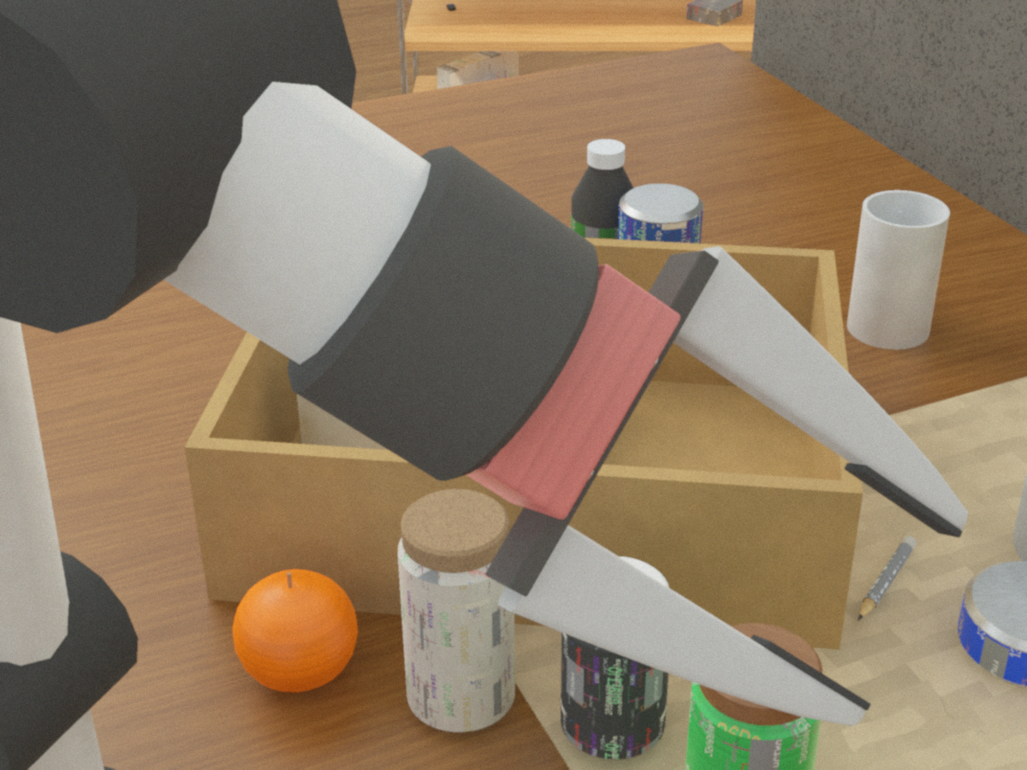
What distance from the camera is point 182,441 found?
1102 mm

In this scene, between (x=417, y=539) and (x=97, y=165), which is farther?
(x=417, y=539)

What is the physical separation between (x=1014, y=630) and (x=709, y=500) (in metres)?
0.197

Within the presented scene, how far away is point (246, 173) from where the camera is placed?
339 millimetres

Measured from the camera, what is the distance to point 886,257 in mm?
1165

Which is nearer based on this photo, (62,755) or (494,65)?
(62,755)

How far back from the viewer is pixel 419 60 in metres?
3.957

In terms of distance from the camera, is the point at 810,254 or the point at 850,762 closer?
the point at 850,762

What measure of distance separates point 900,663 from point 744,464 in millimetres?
213

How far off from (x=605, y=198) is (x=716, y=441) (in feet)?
0.747

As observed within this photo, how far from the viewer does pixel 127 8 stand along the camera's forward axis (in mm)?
319

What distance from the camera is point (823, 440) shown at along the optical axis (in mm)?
422

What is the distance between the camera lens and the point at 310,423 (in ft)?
3.276

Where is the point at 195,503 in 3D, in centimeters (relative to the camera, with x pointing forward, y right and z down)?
(91.0, -19.6, 7.3)

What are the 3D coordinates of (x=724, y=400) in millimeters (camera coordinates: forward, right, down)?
(1137, 162, 12)

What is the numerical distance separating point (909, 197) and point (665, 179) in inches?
13.15

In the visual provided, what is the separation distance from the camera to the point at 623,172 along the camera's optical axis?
1.195 m
